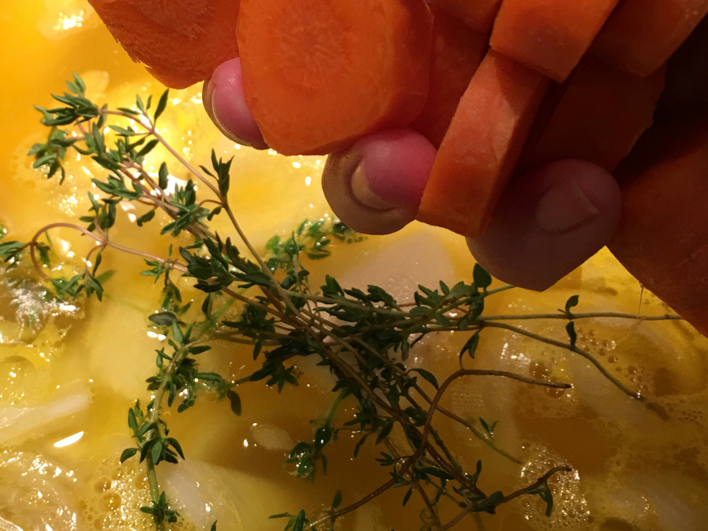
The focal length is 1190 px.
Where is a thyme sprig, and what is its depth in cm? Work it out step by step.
Location: (277, 349)
Endpoints: (35, 147), (550, 511)
Apparent size = sqrt((550 - 35)**2 + (511 - 147)**2) = 631 px
Actual size ~ 11.6 cm
Depth = focal length * actual size / apparent size = 1190 * 11.6 / 631 = 21.9 cm
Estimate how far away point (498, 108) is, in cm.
16.7
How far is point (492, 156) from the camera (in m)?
0.17
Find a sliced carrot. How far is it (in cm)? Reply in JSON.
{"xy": [330, 41], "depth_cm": 17.8}
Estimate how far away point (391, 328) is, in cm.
21.0
